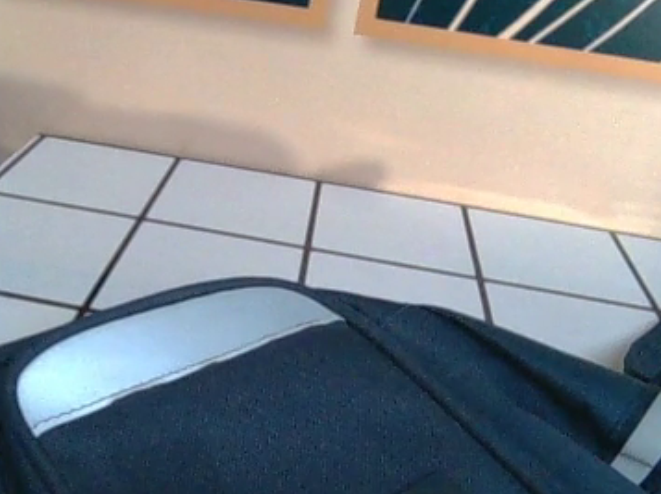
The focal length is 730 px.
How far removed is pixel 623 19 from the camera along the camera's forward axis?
0.464 metres

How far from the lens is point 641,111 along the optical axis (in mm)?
488

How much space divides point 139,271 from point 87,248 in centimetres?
3.5

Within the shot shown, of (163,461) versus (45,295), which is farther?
(45,295)

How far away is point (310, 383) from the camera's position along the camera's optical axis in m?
0.225

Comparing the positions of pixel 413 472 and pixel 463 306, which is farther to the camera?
pixel 463 306

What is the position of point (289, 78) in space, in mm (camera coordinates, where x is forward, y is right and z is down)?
(487, -28, -109)

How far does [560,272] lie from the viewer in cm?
45.7

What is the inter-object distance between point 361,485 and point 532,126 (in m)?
0.350

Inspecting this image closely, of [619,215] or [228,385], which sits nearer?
[228,385]

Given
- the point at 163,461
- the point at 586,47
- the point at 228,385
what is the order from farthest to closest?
the point at 586,47 > the point at 228,385 > the point at 163,461

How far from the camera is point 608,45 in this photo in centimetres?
47.1

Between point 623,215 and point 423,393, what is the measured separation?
1.102 feet

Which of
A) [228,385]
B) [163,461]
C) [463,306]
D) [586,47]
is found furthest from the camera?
[586,47]

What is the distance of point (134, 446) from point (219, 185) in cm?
31.1

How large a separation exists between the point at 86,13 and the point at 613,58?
1.087 ft

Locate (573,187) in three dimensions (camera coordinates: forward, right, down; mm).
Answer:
(511, 158, -38)

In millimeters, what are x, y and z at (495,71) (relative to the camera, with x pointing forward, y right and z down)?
(480, 101, -109)

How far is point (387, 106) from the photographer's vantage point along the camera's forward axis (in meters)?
0.493

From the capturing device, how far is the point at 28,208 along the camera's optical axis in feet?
1.356

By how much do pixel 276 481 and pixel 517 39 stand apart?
361mm

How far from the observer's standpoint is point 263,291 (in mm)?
257

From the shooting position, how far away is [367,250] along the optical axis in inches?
17.28
